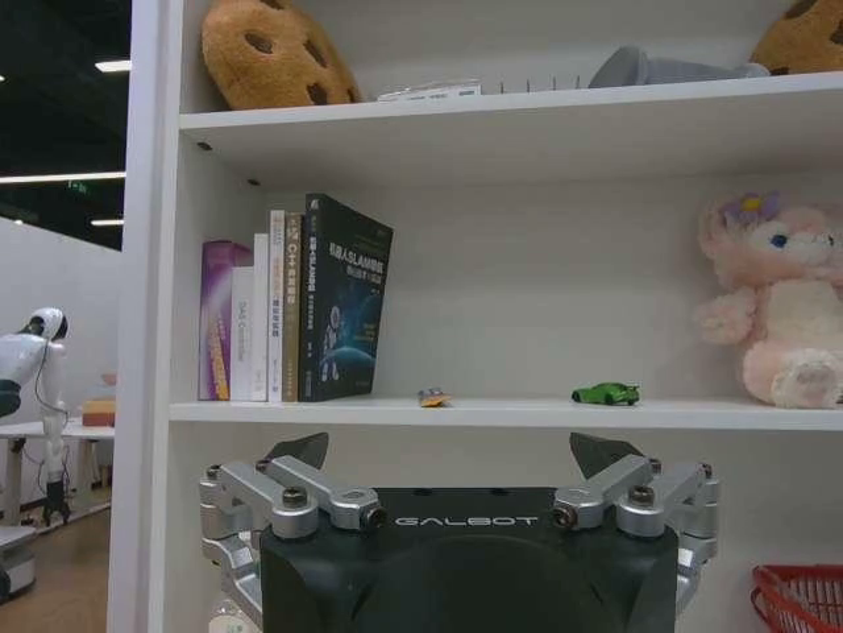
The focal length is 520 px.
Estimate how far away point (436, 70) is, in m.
0.83
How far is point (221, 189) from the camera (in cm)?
71.7
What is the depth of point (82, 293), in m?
4.35
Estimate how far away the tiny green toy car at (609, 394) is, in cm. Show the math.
Physical size ~ 7.6 cm
Edge pixels: (572, 394), (639, 394)
Size in pixels = 639 - 572 = 67 px
Depth = focal length * physical size / size in pixels = 520 * 7.6 / 67 = 59.0 cm
